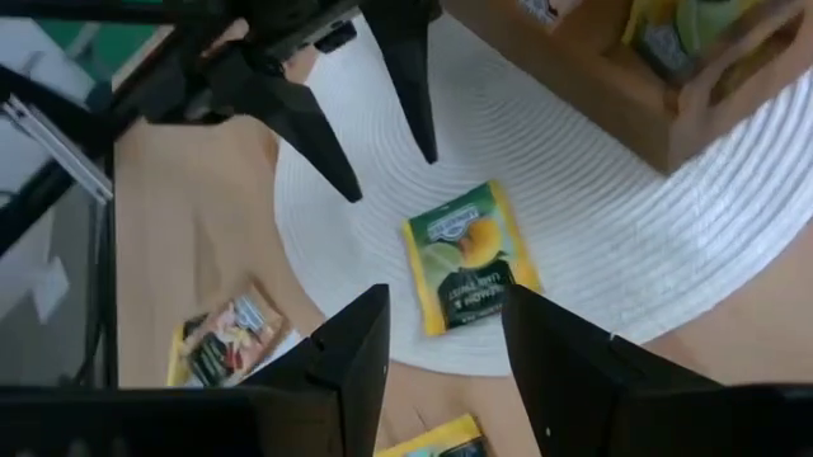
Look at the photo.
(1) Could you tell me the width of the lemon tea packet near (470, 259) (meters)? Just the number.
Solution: 0.065
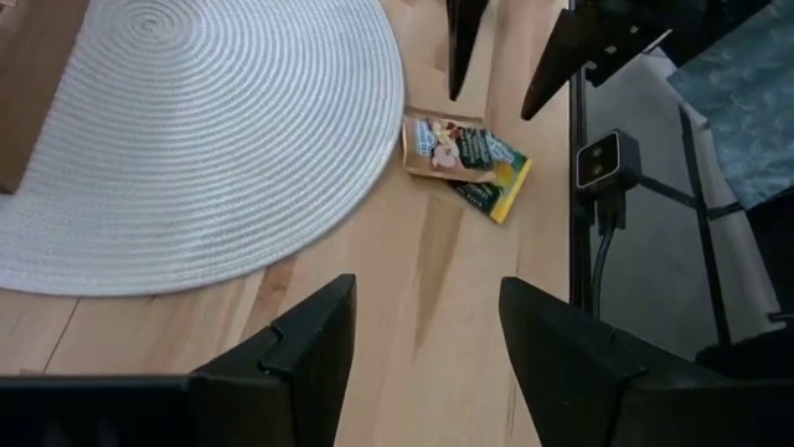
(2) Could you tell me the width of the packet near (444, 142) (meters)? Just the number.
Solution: 0.072
